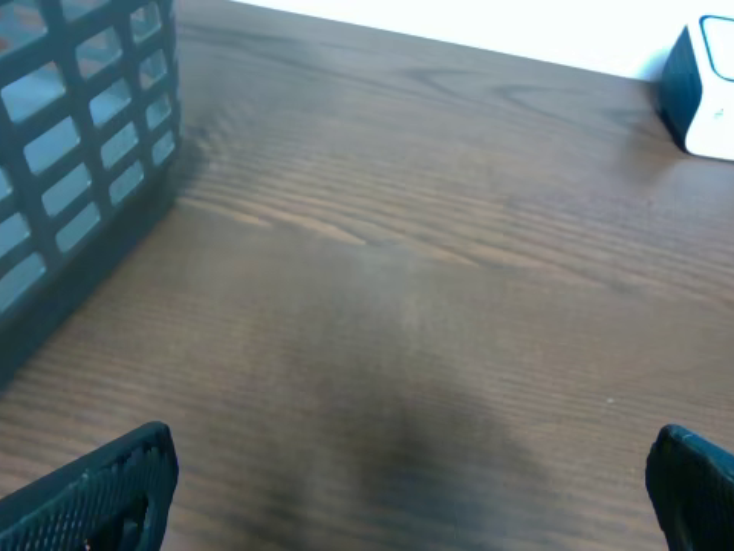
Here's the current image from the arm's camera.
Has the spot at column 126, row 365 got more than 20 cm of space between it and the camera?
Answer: Yes
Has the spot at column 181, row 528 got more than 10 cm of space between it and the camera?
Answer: Yes
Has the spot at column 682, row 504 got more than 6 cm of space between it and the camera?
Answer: Yes
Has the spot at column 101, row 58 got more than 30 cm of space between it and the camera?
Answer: No
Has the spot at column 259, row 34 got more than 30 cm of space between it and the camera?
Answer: Yes
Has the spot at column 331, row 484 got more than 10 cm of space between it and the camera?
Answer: Yes
